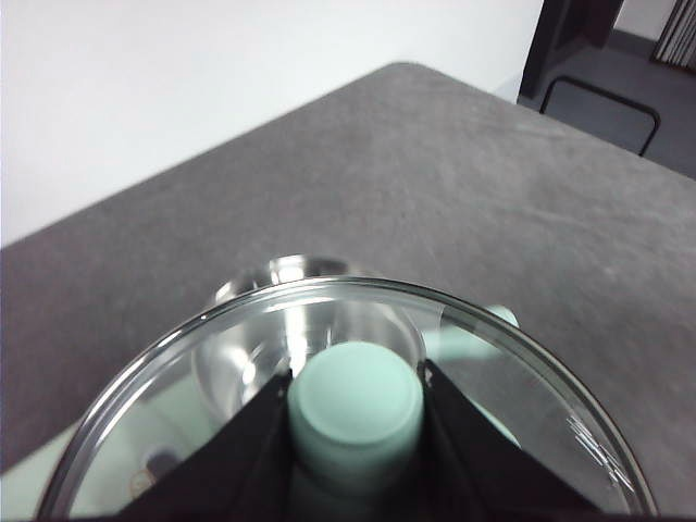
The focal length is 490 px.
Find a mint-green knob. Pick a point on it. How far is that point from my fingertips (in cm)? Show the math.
Where the fingertips would meet: pixel (360, 379), depth ≈ 12.3 cm
Mint-green knob: pixel (356, 396), depth ≈ 10.3 cm
Ahead = object depth - fingertip depth = 10.3 - 12.3 = -2.0 cm
Right of the fingertips ≈ -0.1 cm
Down from the fingertips ≈ -0.2 cm
Straight-line distance = √(ahead² + right² + down²) = √((-2.0)² + (-0.1)² + (-0.2)²) = 2.0 cm
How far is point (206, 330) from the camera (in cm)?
17.1
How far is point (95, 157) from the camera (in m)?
0.591
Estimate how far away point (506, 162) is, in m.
0.733
